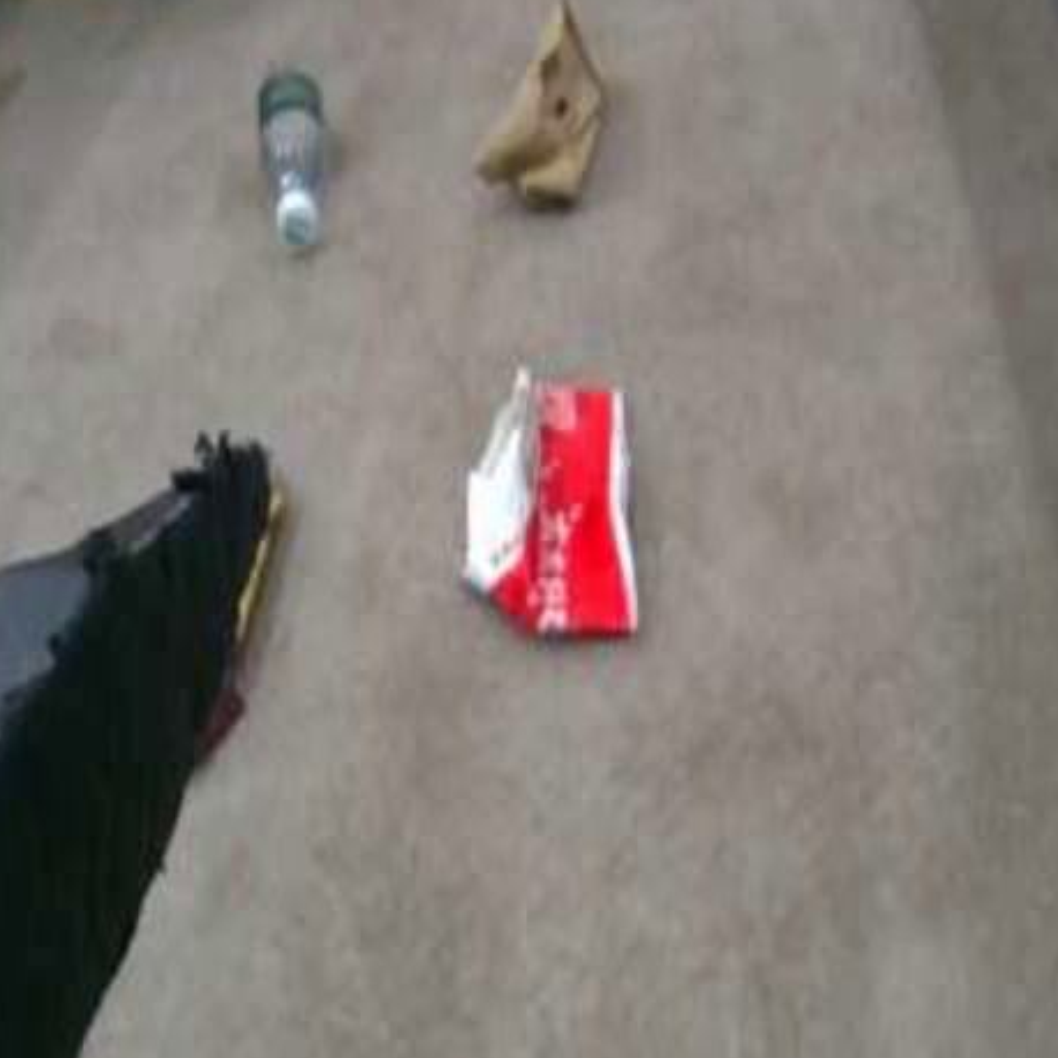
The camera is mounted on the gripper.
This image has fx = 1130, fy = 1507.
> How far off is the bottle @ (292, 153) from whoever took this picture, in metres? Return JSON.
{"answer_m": 0.951}
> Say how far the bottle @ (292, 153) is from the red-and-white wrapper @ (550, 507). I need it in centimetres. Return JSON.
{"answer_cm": 43.3}
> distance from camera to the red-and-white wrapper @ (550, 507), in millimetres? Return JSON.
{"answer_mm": 669}
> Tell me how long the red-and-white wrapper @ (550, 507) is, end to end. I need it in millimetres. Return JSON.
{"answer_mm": 159}
